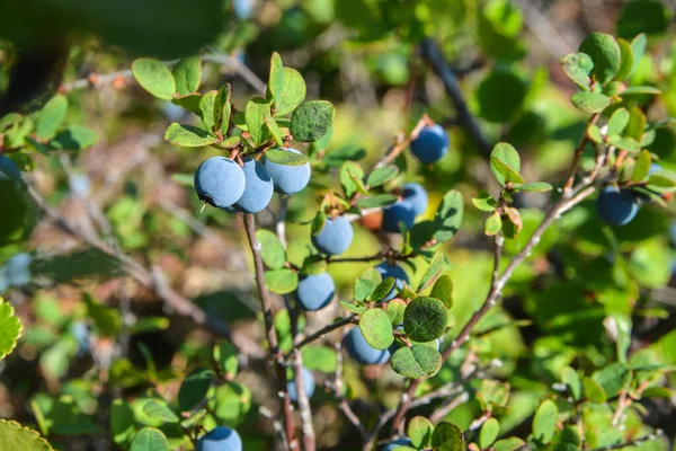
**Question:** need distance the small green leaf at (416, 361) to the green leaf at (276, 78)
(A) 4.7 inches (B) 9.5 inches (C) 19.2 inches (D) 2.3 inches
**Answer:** D

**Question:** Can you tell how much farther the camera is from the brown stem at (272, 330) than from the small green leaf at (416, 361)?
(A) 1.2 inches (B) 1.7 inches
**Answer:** A

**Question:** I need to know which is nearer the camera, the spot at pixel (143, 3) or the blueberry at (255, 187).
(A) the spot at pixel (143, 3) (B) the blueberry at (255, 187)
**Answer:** A

